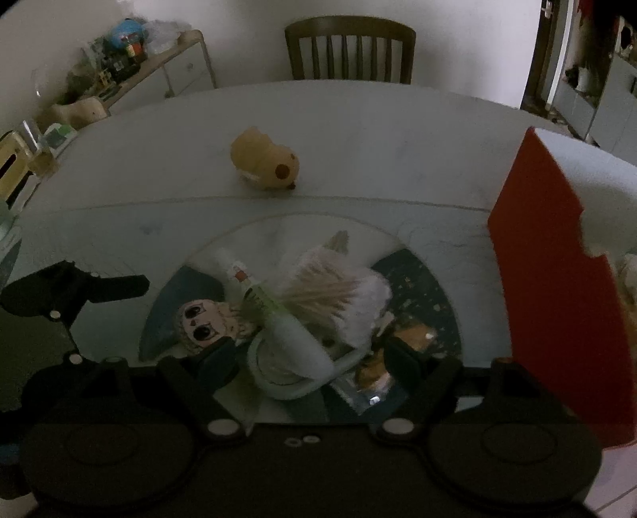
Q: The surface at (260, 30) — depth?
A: Somewhere near 80.3 cm.
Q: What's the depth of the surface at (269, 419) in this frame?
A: Around 17.2 cm.
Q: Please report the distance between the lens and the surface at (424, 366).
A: 9.6 cm.
